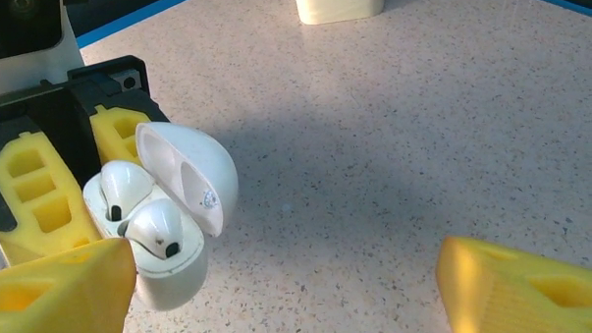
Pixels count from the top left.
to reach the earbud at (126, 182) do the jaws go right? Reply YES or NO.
NO
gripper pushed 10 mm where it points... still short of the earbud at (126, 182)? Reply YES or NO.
YES
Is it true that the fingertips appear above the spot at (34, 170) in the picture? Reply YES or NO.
NO
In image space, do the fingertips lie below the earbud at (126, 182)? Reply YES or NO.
YES
